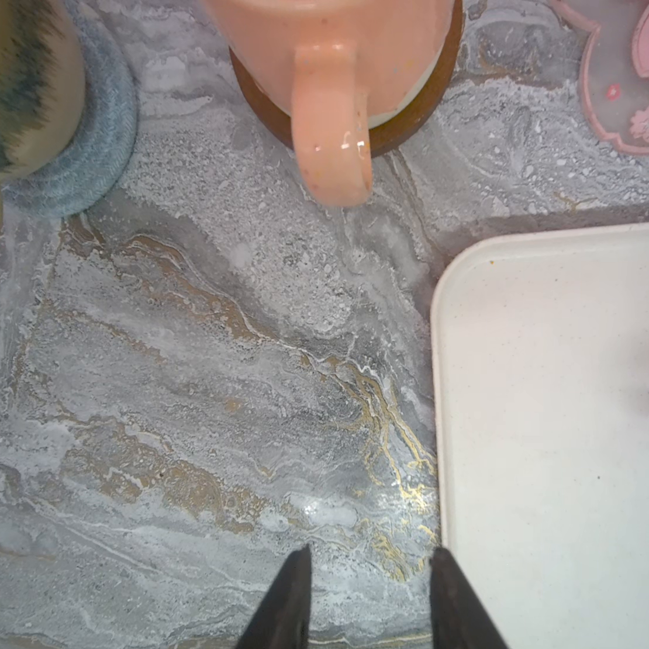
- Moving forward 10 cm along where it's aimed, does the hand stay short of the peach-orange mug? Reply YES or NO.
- NO
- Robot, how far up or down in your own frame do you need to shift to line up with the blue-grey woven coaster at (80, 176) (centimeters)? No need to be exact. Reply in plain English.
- Jog 7 cm up.
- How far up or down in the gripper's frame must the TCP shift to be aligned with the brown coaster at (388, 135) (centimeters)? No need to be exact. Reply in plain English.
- Shift 9 cm up.
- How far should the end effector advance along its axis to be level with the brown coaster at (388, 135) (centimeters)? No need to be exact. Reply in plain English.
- Estimated 14 cm.
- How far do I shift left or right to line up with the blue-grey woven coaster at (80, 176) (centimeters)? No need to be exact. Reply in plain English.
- 15 cm left, approximately.
